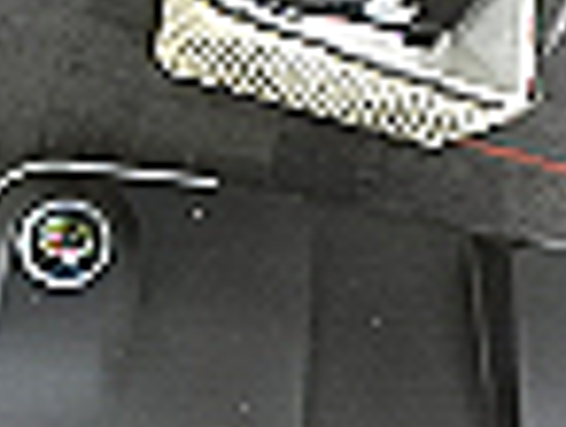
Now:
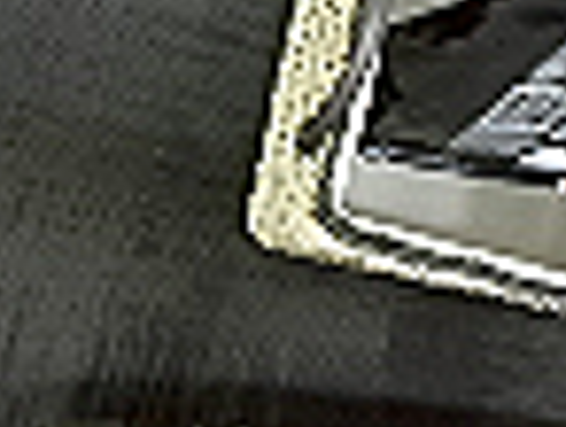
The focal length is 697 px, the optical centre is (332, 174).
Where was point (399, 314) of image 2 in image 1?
[284, 137]
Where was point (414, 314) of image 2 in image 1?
[297, 139]
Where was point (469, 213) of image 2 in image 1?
hidden
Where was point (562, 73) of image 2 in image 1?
out of view
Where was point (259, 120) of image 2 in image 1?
out of view
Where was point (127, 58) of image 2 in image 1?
out of view
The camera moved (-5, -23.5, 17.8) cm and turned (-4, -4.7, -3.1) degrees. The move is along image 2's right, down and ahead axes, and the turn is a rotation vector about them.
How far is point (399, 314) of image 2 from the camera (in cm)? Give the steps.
Same point in image 1: (284, 137)
Lens distortion: small
Corrected for the turn = (284, 137) rotated by (4, 4.7, 3.1) degrees = (345, 87)
Parallax in y = 87 - 314 = -227 px
Pixels from centre = 87 - 174 = -87 px
Depth = (focal length * move down - pixels from centre * move ahead) / parallax = (697 * (-23.5) - (-87) * 17.8) / (-227) = (-16379.5 - (-1548.6)) / (-227) = -14830.9 / (-227) = 65.3 cm
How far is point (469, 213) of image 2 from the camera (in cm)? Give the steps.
Same point in image 1: hidden, so can't triangulate
Depth ~ 65.5 cm
